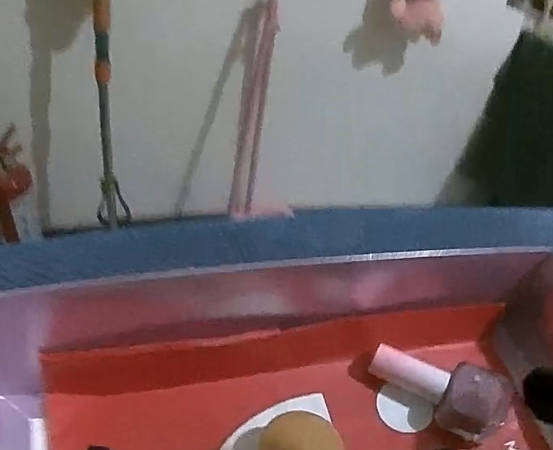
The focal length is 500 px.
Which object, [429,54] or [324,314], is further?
[429,54]

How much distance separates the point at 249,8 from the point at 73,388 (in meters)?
1.077

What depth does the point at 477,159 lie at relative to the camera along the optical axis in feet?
5.081

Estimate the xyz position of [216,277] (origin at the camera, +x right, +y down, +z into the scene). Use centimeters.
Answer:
(-2.5, 2.2, 21.0)

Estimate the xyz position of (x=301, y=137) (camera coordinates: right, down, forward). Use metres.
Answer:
(0.068, -0.245, 1.377)

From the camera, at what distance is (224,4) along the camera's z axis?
109.2cm

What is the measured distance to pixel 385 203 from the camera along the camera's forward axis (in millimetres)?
1618

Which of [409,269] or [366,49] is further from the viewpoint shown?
[366,49]

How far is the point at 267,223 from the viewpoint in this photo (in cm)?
35.9

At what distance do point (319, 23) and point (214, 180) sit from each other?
0.511 metres

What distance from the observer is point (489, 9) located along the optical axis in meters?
1.266

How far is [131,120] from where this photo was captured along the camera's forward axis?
119.9cm

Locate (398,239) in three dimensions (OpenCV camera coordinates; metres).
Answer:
(0.091, 0.009, 0.369)

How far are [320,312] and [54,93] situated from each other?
3.520 ft

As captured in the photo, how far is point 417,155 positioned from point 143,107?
32.92 inches

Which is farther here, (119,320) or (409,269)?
(409,269)

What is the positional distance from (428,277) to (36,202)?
3.998 feet

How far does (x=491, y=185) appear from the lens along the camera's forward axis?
149.4cm

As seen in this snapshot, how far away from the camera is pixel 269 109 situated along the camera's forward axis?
1.297m

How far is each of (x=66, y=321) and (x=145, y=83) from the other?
3.465ft

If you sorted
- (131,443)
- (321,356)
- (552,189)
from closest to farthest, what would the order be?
(131,443)
(321,356)
(552,189)

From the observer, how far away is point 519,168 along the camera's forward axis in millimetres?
1376

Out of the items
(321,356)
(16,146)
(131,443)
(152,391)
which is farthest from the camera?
(16,146)
